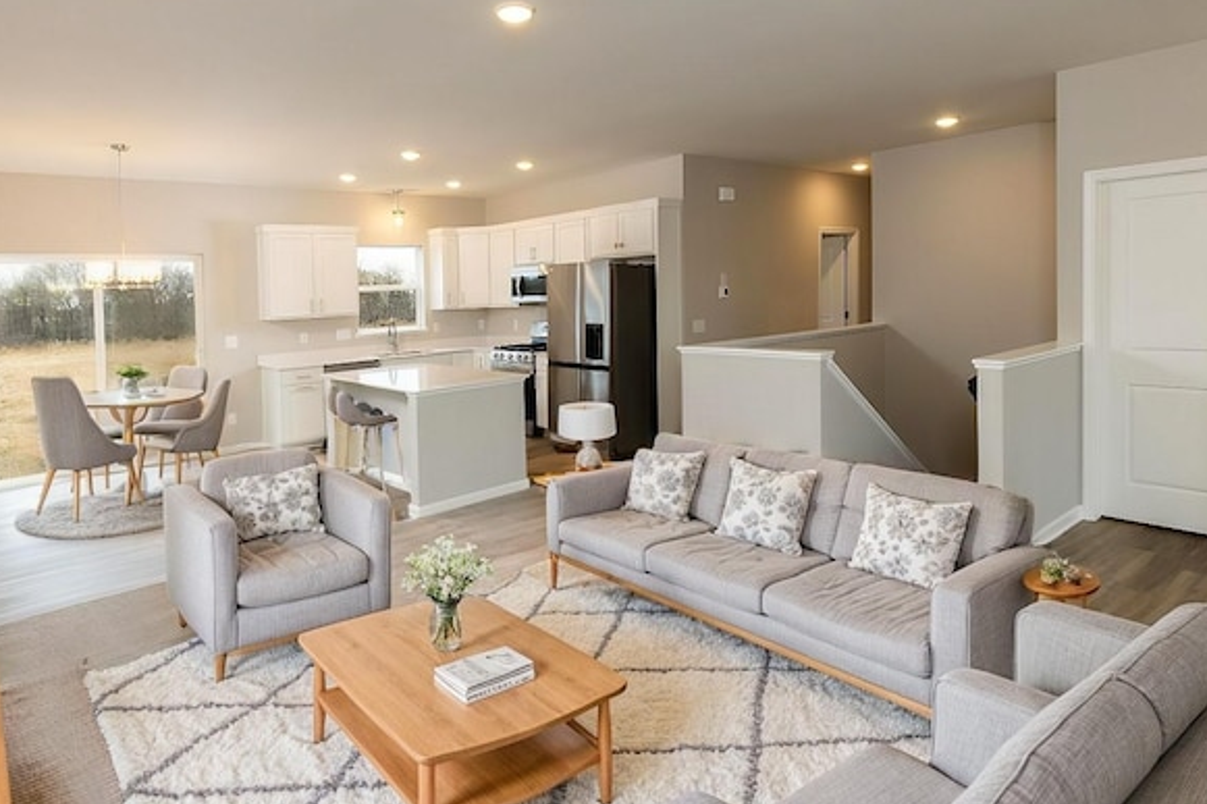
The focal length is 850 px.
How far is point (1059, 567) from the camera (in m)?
2.721
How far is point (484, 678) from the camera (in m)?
2.469
